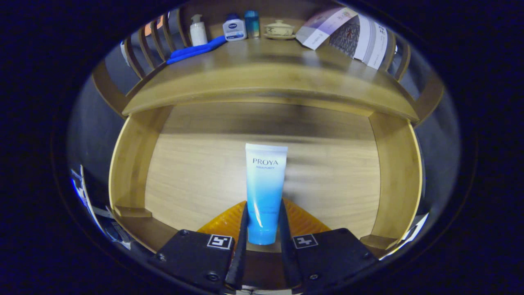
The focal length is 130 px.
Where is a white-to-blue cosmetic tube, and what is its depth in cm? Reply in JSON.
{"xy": [265, 184], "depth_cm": 12.2}
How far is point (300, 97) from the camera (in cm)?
11.8
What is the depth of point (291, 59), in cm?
14.6
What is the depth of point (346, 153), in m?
0.20
